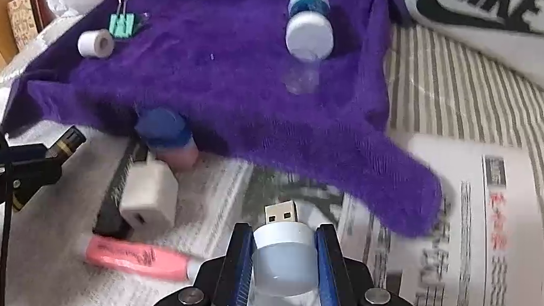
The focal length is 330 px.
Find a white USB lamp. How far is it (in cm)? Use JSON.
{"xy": [283, 257], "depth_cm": 10.8}
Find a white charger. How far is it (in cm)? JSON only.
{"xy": [149, 196], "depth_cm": 15.8}
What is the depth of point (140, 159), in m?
0.19
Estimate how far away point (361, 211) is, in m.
0.17
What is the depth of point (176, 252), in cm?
15.3
